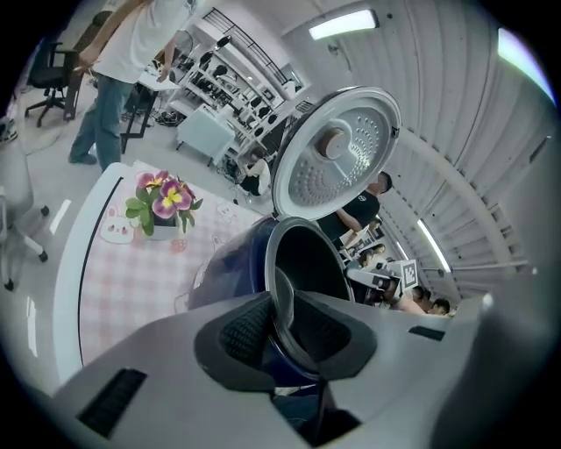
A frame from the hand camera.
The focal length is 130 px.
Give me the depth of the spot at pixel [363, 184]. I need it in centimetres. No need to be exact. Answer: 28 centimetres or so.
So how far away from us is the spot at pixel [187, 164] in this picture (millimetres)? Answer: 1505 millimetres from the camera.
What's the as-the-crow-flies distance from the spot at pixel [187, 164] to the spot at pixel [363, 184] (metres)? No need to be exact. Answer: About 2.04 metres.
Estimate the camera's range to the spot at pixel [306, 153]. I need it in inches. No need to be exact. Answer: Close to 6 inches.
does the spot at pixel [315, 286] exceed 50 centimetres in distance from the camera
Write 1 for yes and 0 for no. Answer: 0
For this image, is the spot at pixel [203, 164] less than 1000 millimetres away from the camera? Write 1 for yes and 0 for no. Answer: 0
